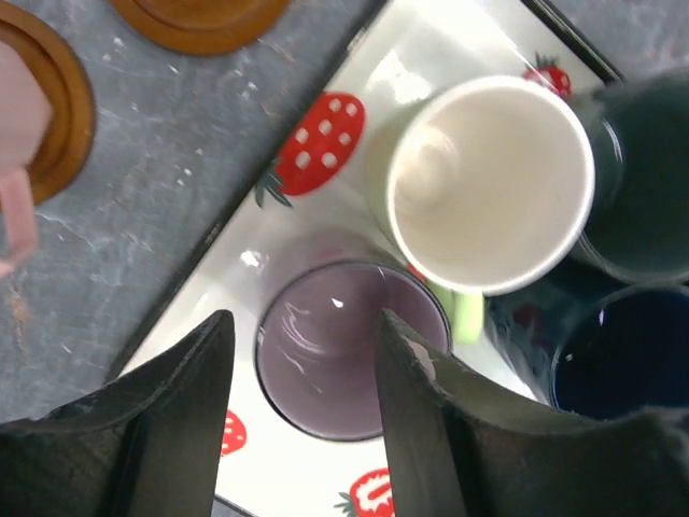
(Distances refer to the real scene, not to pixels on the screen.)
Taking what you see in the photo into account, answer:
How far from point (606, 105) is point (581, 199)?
0.151ft

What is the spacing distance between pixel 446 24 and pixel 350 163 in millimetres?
91

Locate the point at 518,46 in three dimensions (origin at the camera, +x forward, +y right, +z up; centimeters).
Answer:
(26.9, 9.7, 11.9)

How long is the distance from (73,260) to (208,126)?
0.114m

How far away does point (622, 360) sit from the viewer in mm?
283

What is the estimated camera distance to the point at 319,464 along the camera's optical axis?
1.048 feet

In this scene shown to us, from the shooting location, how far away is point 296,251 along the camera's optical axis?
28.0cm

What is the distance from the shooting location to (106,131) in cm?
25.1

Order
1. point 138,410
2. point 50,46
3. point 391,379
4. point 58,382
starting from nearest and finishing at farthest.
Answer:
point 138,410 → point 391,379 → point 50,46 → point 58,382

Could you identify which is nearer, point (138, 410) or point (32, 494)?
point (32, 494)

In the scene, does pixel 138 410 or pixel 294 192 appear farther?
pixel 294 192

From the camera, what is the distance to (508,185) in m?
0.224

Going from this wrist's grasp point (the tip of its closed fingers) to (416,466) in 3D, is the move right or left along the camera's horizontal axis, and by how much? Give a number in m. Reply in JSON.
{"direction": "right", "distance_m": 0.028}

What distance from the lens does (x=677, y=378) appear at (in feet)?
0.829

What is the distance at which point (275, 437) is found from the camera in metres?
0.309

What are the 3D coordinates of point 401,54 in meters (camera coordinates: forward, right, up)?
(0.261, 0.031, 0.113)

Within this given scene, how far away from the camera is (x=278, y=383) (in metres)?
0.214

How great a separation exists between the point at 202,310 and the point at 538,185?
0.195 metres

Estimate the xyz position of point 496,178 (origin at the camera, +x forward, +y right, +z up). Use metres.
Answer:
(0.234, 0.074, 0.039)

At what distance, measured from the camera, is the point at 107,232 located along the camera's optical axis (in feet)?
0.866

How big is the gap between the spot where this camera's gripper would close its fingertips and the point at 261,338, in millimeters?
61

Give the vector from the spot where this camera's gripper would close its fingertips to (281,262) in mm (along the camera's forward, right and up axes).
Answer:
(132, -25, 17)

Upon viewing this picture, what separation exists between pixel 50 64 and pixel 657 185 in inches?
12.87

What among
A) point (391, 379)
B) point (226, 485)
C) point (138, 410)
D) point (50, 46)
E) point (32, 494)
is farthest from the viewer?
point (226, 485)

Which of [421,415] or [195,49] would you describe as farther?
[195,49]

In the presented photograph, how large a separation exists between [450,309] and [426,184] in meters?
0.094

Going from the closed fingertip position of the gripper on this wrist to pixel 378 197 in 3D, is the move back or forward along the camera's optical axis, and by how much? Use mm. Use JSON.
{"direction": "forward", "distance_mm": 41}
